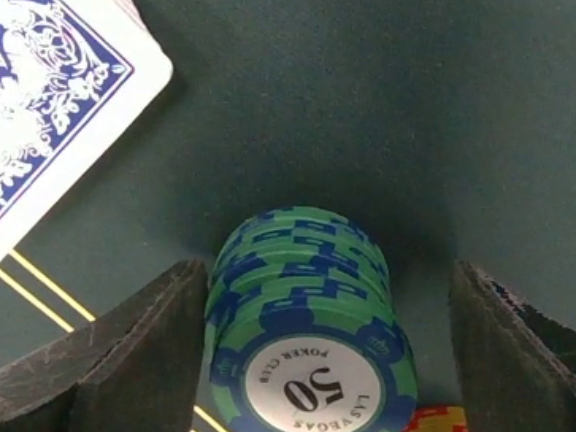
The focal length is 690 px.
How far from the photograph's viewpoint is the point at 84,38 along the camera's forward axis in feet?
0.40

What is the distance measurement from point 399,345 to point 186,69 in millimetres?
69

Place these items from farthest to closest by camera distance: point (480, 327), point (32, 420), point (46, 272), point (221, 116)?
point (46, 272) → point (221, 116) → point (480, 327) → point (32, 420)

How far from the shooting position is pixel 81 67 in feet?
0.40

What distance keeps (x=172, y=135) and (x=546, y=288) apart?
9.0 cm

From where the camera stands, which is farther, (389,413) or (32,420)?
(389,413)

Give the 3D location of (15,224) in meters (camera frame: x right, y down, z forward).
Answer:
(-0.055, 0.002, 0.143)

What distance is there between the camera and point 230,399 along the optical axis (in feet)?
0.45

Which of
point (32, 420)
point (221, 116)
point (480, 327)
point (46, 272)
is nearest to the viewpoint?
point (32, 420)

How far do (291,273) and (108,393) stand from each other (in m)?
0.06

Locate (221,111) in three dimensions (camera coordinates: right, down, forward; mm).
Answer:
(-14, -22, 143)

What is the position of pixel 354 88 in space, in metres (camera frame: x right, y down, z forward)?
(0.013, -0.026, 0.137)

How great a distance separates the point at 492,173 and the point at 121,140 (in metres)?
0.08

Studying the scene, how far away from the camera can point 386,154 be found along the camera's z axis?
143 mm

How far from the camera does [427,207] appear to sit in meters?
0.15

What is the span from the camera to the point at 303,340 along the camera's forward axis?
12.7cm

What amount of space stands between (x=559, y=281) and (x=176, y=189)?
88 mm

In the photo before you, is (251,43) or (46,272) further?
(46,272)

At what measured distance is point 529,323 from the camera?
105mm

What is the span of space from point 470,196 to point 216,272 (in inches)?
2.23

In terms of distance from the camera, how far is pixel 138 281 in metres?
0.17

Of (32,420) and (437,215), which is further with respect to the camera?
(437,215)

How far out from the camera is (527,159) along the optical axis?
5.45 inches
